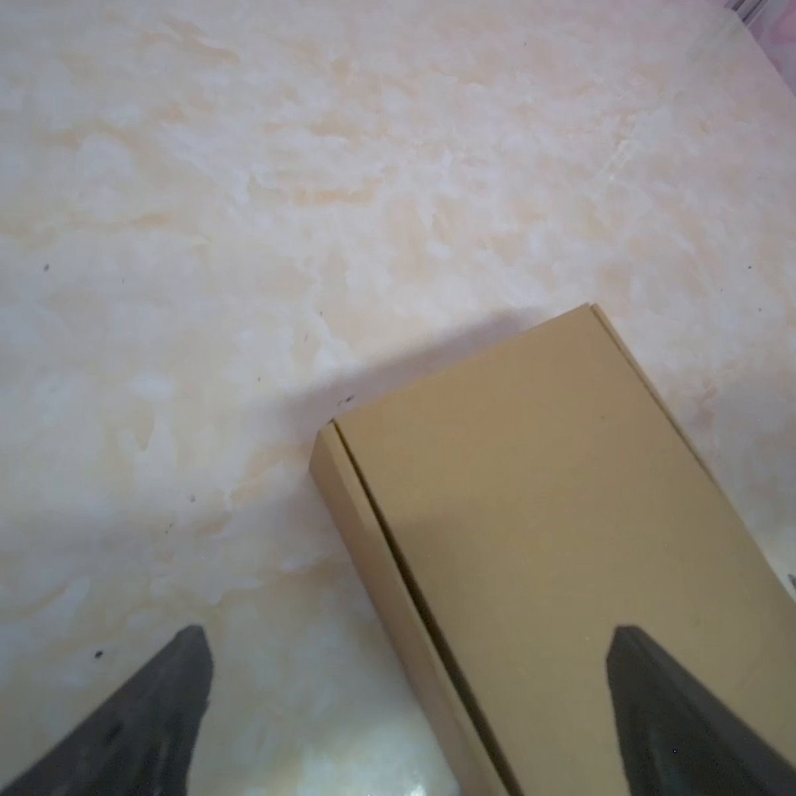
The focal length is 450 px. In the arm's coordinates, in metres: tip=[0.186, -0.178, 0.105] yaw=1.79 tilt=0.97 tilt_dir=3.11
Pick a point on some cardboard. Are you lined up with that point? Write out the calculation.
Cardboard: at (532, 512)
Spot straight below the gripper: (328, 642)
Gap right in the image ≈ 0.064 m
Gap up in the image ≈ 0.041 m
Image right, in the arm's axes = (cos(yaw), sin(yaw)) = (cos(1.79), sin(1.79)) = (-0.217, 0.976)
Image up, in the arm's axes = (-sin(yaw), cos(yaw)) = (-0.976, -0.217)
Move = gap right · image right + gap up · image up = 0.064 · (-0.217, 0.976) + 0.041 · (-0.976, -0.217) = (-0.054, 0.054) m
New position = tip + move = (0.186, -0.178) + (-0.054, 0.054) = (0.132, -0.124) m
Length of the move = √((-0.054)² + 0.054²) = 0.076 m
Lined up (within 0.02 m)? 0.076 ≥ 0.02, so no
